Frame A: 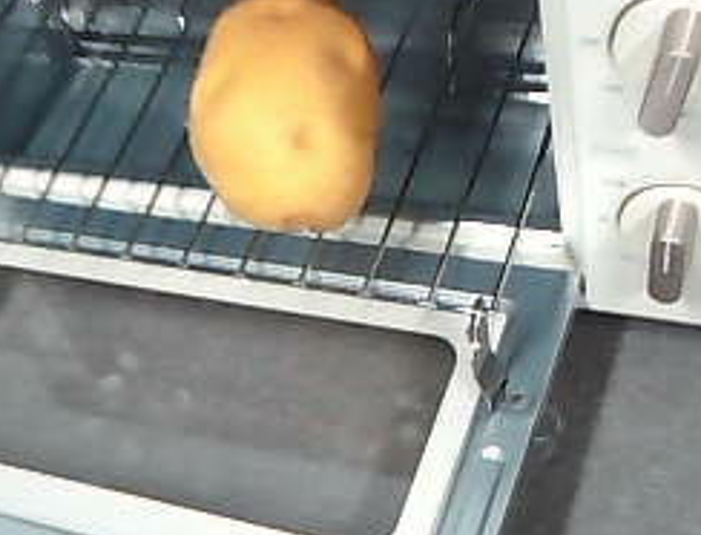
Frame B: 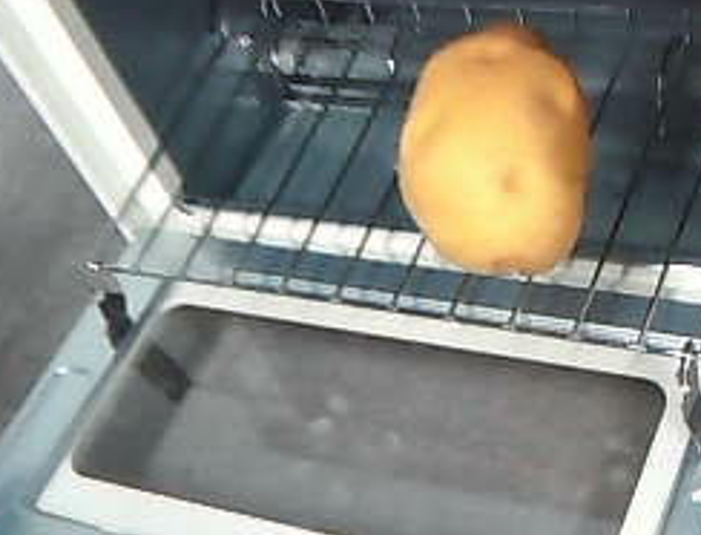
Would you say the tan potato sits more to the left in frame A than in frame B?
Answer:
yes
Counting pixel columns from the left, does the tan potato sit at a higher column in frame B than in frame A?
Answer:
yes
